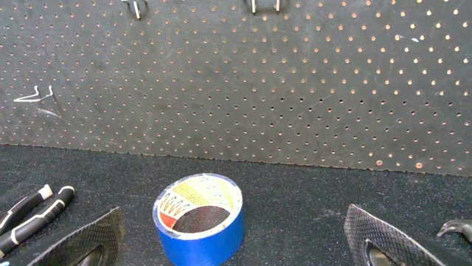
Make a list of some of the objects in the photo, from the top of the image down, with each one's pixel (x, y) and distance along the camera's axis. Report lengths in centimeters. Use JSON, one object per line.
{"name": "black-handled pliers", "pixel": [12, 233], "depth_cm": 26.9}
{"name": "blue tape roll", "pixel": [186, 239], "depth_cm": 21.2}

